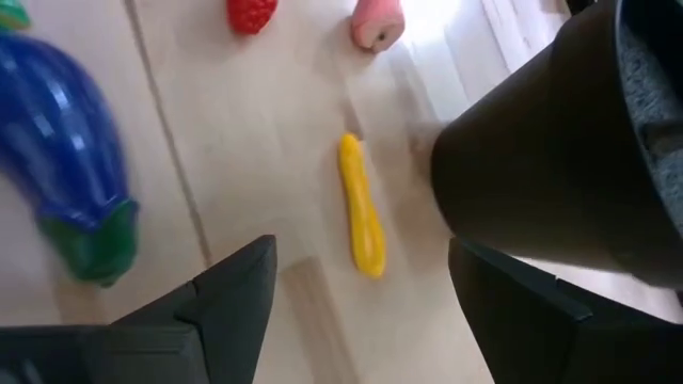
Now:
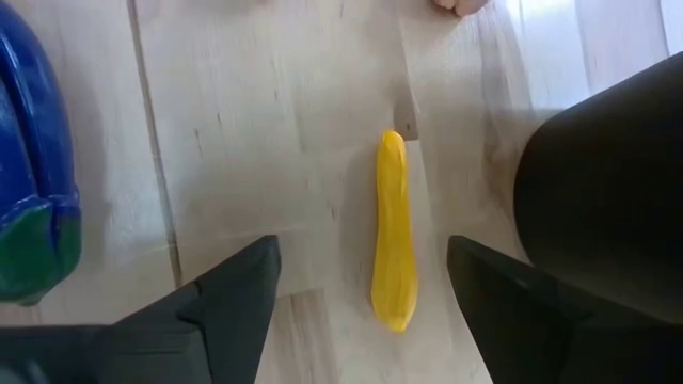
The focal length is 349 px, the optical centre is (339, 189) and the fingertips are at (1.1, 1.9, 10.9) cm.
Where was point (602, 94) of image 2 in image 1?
[476, 104]
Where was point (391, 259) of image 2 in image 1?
[364, 225]
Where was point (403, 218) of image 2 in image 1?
[366, 193]
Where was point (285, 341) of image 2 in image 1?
[295, 300]
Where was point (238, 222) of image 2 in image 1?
[248, 213]
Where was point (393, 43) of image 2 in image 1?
[335, 74]
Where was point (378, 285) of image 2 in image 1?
[358, 245]
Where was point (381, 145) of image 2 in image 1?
[341, 145]
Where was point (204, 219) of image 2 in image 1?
[222, 213]
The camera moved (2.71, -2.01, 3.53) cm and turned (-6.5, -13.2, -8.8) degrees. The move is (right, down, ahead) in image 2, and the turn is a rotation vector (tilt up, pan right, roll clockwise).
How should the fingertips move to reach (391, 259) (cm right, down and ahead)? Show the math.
Same point in image 1: (364, 225)
Lens distortion: small
With the camera's turn undone = (364, 225) rotated by (6.5, 13.2, 8.8) degrees = (444, 196)
Shift in y = 196 - 259 = -63 px
Pixels from centre = 196 - 189 = 7 px
Depth = (focal length · move down - pixels from centre · move ahead) / shift = (349 · (-2.01) - 7 · 3.53) / (-63) = (-701.49 - 24.71) / (-63) = -726.2 / (-63) = 11.5 cm
Right of the camera = (x - centre x) · depth / focal length = (391 - 339) · 11.5 / 349 = 1.7 cm
Down from the camera = (y - centre y) · depth / focal length = (259 - 189) · 11.5 / 349 = 2.3 cm
From the fingertips = (right, down, depth) - fingertips = (1.7, 2.3, 11.5) - (1.1, 1.9, 10.9) = (0.6, 0.4, 0.6) cm
Between the fingers? yes
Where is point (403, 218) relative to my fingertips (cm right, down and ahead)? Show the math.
Same point in image 1: (366, 193)
Lens distortion: small
With the camera's turn undone = (366, 193) rotated by (6.5, 13.2, 8.8) degrees = (452, 163)
Shift in y = 163 - 218 = -55 px
Pixels from centre = 163 - 189 = -26 px
Depth = (focal length · move down - pixels from centre · move ahead) / shift = (349 · (-2.01) - (-26) · 3.53) / (-55) = (-701.49 - (-91.78)) / (-55) = -609.71 / (-55) = 11.1 cm
Right of the camera = (x - centre x) · depth / focal length = (403 - 339) · 11.1 / 349 = 2.0 cm
Down from the camera = (y - centre y) · depth / focal length = (218 - 189) · 11.1 / 349 = 0.9 cm
From the fingertips = (right, down, depth) - fingertips = (2.0, 0.9, 11.1) - (1.1, 1.9, 10.9) = (0.9, -1.0, 0.2) cm
Between the fingers? maybe
